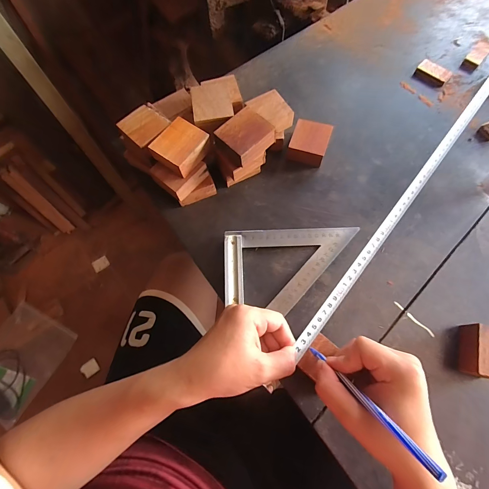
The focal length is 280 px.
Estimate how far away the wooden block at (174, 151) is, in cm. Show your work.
Opposite edges: (199, 128), (164, 165)
Physical size ≈ 6.8 cm
Size in the image = √((199 − 164)² + (165 − 128)²) = 51 px
Distance from the camera = focal length × physical size / size in the image = 280 × 6.8 / 51 = 37.3 cm
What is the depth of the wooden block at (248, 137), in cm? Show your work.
Opposite edges: (225, 155), (266, 119)
Physical size ≈ 7.3 cm
Size in the image = √((266 − 225)² + (155 − 119)²) = 55 px
Distance from the camera = focal length × physical size / size in the image = 280 × 7.3 / 55 = 37.2 cm
